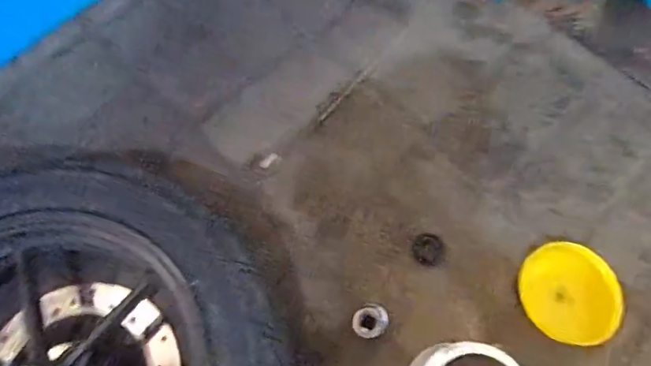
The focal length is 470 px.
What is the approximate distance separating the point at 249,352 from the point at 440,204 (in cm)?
27.6

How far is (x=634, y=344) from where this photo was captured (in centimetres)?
49.2

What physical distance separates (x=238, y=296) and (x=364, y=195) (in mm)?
207

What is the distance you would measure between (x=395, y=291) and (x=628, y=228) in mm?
288

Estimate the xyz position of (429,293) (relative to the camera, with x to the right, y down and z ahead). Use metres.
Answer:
(0.115, 0.122, 0.525)

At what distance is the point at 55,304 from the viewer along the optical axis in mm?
520

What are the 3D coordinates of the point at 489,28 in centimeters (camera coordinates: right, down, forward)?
(22.3, -21.1, 64.6)

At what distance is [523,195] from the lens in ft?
1.84

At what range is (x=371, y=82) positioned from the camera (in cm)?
61.2

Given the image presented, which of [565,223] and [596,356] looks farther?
[565,223]

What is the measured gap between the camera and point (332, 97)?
601mm

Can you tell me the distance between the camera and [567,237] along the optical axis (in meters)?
0.55

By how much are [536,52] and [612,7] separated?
0.411 feet

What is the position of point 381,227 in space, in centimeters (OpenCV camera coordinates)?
(6.5, 5.1, 54.4)

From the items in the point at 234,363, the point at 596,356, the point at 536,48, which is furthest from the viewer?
the point at 536,48

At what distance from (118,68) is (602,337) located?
0.65 meters

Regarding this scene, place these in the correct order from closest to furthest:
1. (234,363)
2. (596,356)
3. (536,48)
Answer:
(234,363), (596,356), (536,48)

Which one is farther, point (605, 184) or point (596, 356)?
point (605, 184)

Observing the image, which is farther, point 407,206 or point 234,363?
point 407,206

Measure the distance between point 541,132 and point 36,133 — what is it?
0.66 meters

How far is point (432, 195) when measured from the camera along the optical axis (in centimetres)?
56.0

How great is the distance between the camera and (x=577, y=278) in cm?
51.1

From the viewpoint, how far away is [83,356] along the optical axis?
43.6 centimetres
